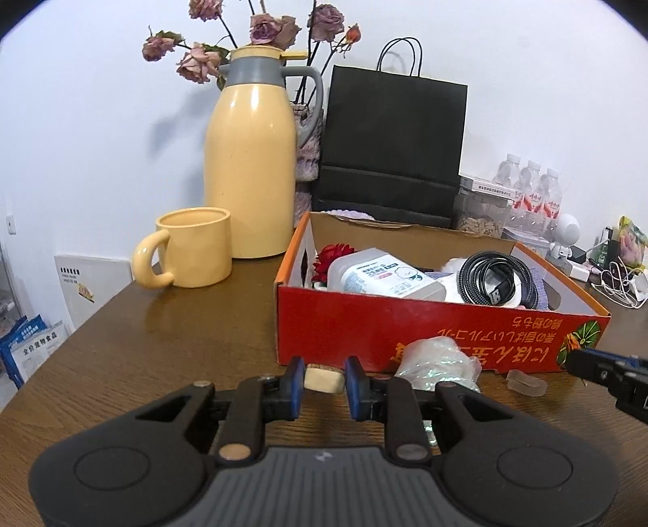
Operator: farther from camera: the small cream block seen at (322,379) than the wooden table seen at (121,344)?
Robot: No
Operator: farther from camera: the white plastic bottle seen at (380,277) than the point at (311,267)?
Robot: No
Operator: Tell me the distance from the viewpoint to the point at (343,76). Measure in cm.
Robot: 43.4 centimeters
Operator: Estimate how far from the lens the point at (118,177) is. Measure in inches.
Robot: 25.1 inches
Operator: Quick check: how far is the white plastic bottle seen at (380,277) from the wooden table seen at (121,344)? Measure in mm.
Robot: 236 millimeters
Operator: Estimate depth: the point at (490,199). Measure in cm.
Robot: 47.2 centimeters
